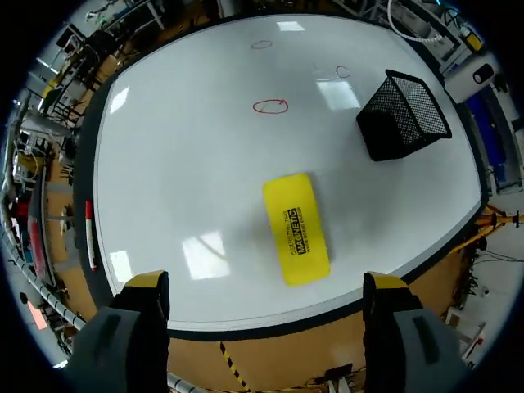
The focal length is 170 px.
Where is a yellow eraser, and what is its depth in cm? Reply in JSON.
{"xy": [291, 209], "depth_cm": 16.5}
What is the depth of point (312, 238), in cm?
16.2
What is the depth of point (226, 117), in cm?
20.6
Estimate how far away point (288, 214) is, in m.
0.165
